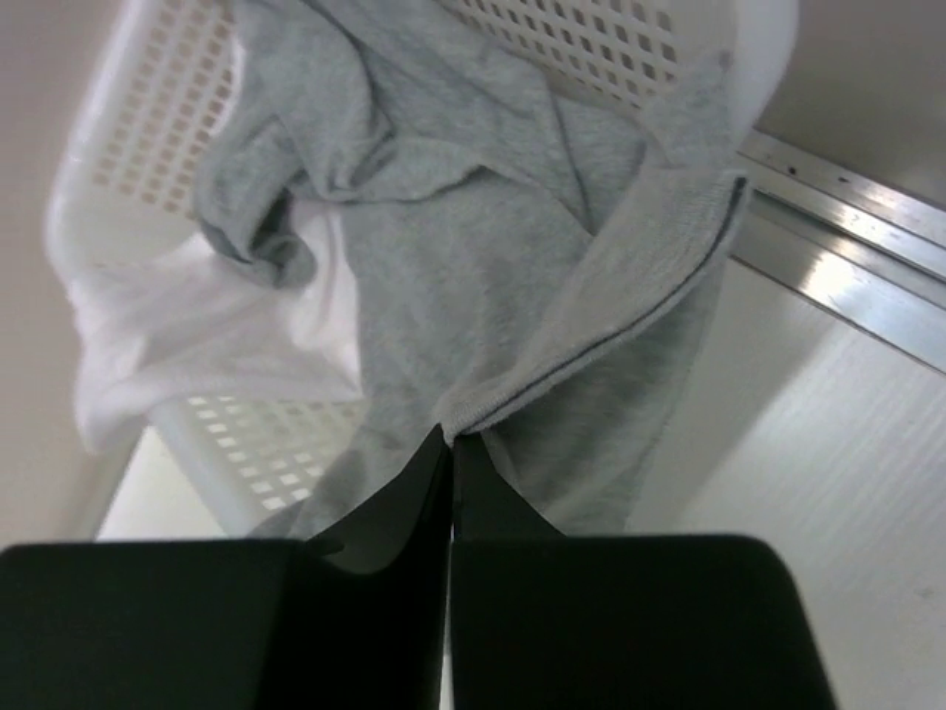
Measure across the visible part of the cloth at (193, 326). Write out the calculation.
Actual span: about 14.2 cm
Opposite edges: (84, 348), (356, 294)
Apparent span = sqrt((356 - 84)^2 + (348 - 294)^2) = 277 px
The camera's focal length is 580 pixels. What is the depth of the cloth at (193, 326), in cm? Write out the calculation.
Distance = focal length * actual span / apparent span = 580 * 14.2 / 277 = 29.7 cm
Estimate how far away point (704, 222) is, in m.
0.139
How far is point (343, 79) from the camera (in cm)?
31.0
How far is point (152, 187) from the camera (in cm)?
37.0
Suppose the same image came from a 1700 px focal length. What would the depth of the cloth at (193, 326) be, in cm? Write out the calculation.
Distance = focal length * actual span / apparent span = 1700 * 14.2 / 277 = 87.1 cm
